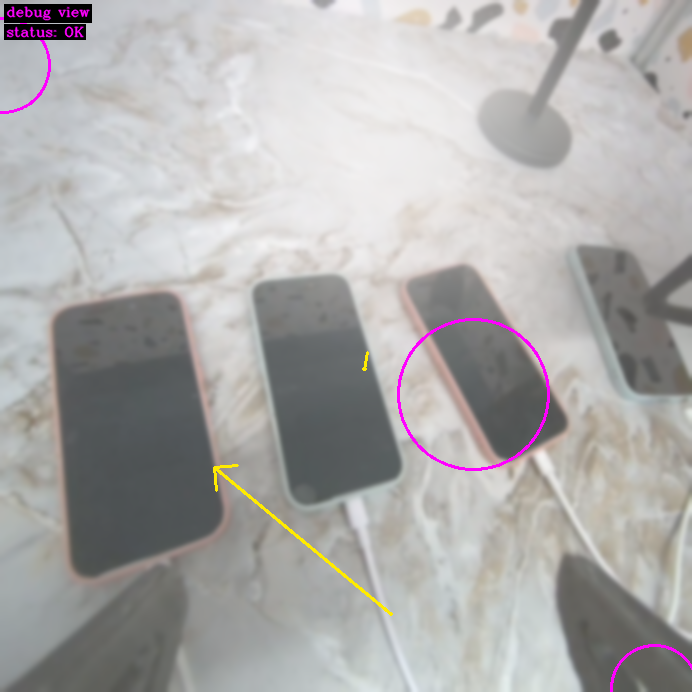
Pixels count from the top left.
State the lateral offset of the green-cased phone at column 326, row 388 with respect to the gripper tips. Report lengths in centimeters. Left by 2.8 centimetres.
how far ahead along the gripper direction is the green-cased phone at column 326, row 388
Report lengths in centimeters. 14.9 centimetres.
